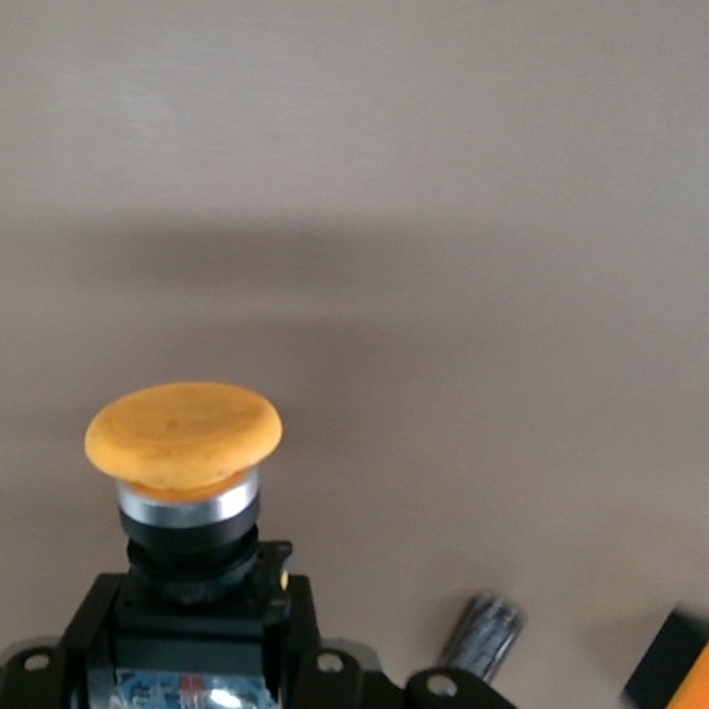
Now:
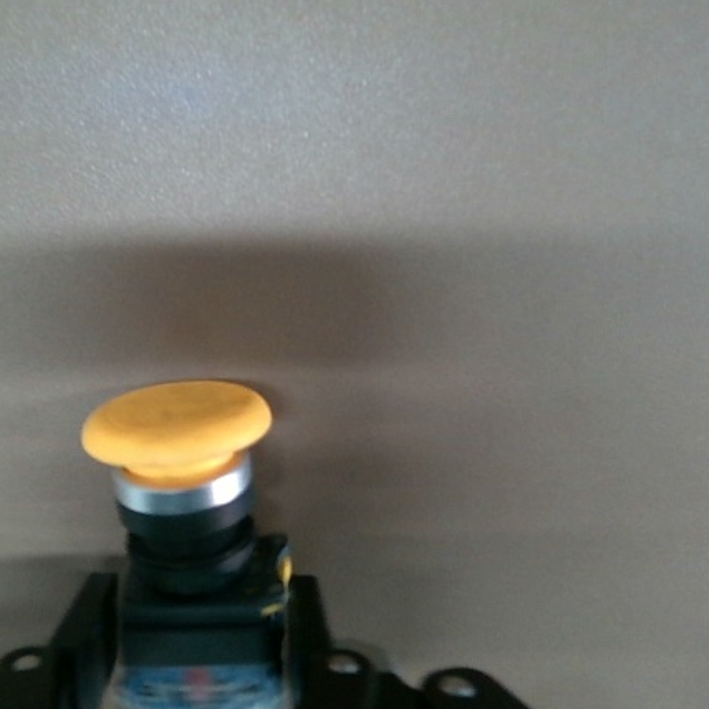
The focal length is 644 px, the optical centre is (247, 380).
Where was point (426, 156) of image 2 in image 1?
[450, 335]
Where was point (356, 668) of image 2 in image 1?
on the gripper
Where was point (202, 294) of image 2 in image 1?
[356, 382]
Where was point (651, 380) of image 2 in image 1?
[533, 425]
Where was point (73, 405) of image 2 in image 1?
[296, 424]
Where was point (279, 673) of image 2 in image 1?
moved
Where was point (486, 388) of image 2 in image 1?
[466, 425]
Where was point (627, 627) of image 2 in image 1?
[518, 528]
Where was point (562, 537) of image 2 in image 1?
[493, 488]
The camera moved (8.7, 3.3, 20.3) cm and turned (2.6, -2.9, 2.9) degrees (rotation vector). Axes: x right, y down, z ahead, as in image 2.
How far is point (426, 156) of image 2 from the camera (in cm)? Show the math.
Match in image 1: (450, 335)
Lens distortion: small
With the camera's turn undone = (450, 335) rotated by (-2.6, 2.9, -2.9) degrees = (484, 353)
Parallax in y = 353 − 156 = 197 px
Pixels from centre = 353 − 380 = -27 px
Depth = (focal length × move down − pixels from centre × move ahead) / parallax = (644 × 3.3 − (-27) × 20.3) / 197 = (2125.2 − (-548.1)) / 197 = 2673.3 / 197 = 13.6 cm
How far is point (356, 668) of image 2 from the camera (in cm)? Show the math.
Match in image 1: it moves with the camera, so can't triangulate
Depth by eye ≈ 11.5 cm
